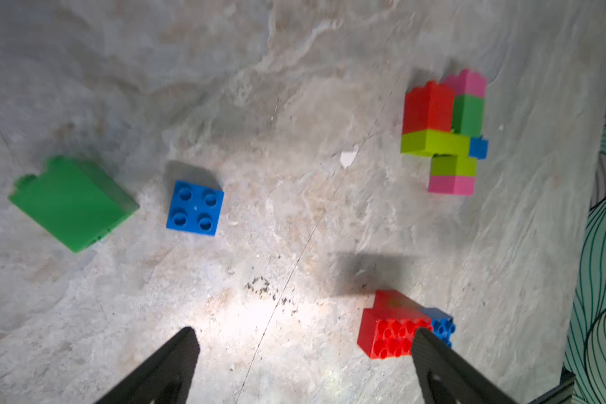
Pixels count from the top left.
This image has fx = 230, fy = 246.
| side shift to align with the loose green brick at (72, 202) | left: 13 cm |
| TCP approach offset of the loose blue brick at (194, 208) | 8 cm |
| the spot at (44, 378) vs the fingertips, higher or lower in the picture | lower |
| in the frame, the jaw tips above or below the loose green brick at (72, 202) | below |
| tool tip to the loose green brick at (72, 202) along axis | 5 cm |
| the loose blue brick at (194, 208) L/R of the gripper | left |
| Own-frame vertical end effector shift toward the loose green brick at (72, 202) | up |
